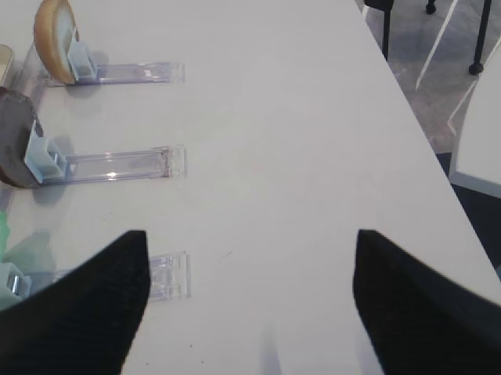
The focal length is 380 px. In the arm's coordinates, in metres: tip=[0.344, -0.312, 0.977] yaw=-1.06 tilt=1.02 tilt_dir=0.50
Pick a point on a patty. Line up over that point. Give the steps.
Patty: at (16, 137)
Spot straight below the gripper: (246, 372)
Gap right in the image ≈ -0.202 m
Gap up in the image ≈ 0.174 m
Image right, in the arm's axes = (cos(yaw), sin(yaw)) = (cos(-1.06), sin(-1.06)) = (0.489, -0.872)
Image up, in the arm's axes = (-sin(yaw), cos(yaw)) = (0.872, 0.489)
Move = gap right × image right + gap up × image up = -0.202 × (0.489, -0.872) + 0.174 × (0.872, 0.489) = (0.053, 0.261) m
New position = tip + move = (0.344, -0.312) + (0.053, 0.261) = (0.397, -0.051) m
Length of the move = √(0.053² + 0.261²) = 0.266 m
Lined up before the move (within 0.02 m)? 0.266 ≥ 0.02, so no
